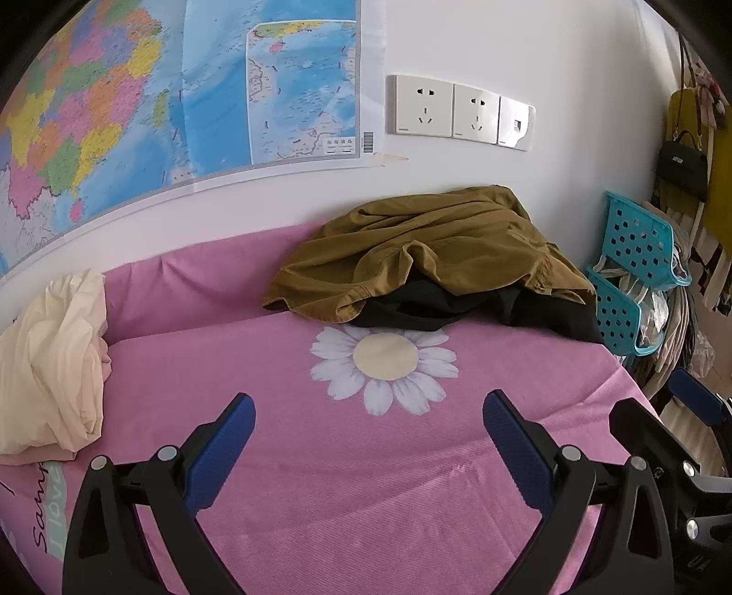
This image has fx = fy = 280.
camera distance difference the black garment at pixel [457, 307] vs the pink bedcover at pixel [366, 504]	13cm
less depth (pixel [381, 333] vs pixel [339, 426])	pixel [339, 426]
camera range to the crumpled mustard-brown garment at pixel [434, 247]	32cm
pixel [465, 502] compared to pixel [229, 219], nearer	pixel [465, 502]
spatial distance the black garment at pixel [457, 307] to pixel [465, 502]	19cm
